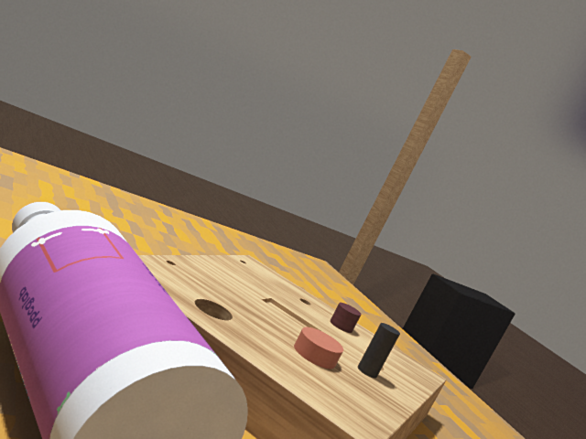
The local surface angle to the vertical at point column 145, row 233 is 90 deg.
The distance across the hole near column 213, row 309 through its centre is 25 millimetres.
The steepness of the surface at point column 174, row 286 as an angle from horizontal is 0 deg.
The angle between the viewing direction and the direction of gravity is 81 deg.
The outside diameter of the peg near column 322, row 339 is 29 millimetres.
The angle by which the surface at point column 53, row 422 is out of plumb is 4 deg.
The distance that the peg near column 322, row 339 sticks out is 11 millimetres.
